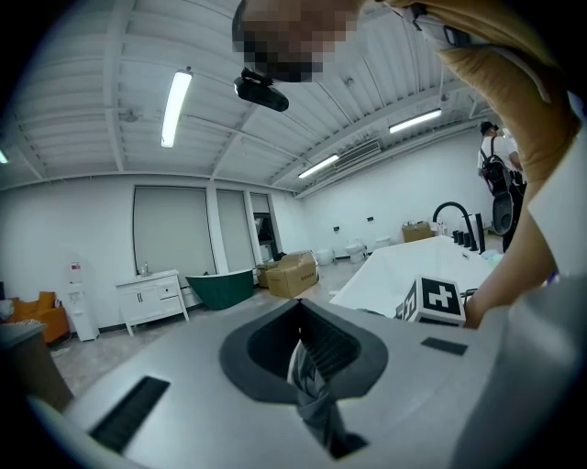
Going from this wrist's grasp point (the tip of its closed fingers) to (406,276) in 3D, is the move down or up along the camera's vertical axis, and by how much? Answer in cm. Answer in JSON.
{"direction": "down", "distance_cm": 36.9}

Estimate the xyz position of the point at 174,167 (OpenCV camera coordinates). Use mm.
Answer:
(-2438, -1309, 2087)

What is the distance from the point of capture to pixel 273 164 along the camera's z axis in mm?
3218

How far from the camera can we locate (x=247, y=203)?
353.4cm

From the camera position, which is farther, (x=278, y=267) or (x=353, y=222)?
(x=353, y=222)

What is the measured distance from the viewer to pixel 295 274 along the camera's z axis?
2.229 meters

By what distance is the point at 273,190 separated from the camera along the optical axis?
13.946 ft

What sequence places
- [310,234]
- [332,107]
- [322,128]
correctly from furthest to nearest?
[310,234]
[322,128]
[332,107]

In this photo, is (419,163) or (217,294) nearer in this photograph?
(217,294)

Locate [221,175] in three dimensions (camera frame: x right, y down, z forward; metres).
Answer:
(-1.748, -1.329, 2.858)

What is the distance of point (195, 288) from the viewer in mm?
1845

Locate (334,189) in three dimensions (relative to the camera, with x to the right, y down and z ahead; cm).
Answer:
(120.7, -140.8, 429.9)

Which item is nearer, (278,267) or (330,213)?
(278,267)

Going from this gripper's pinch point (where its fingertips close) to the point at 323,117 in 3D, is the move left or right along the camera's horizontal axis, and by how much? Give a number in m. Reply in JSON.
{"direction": "right", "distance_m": 0.459}

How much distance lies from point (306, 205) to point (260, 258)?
262.6cm

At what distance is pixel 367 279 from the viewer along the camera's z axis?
2.807 ft

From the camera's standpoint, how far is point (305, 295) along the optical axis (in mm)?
2073

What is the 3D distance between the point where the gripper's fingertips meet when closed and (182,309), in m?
2.572

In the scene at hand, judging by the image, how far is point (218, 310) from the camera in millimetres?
1976

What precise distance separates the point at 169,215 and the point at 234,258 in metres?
1.686

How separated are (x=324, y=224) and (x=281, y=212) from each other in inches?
59.74

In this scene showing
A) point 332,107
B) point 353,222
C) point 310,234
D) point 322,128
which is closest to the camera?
point 332,107

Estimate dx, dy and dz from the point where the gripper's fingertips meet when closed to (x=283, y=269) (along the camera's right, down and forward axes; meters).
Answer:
(-0.221, 0.557, 2.107)

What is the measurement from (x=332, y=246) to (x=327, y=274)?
5.441 ft

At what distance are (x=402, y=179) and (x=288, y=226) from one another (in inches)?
140.15

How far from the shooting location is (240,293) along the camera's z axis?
2.302 metres

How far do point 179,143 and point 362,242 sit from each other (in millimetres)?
4674
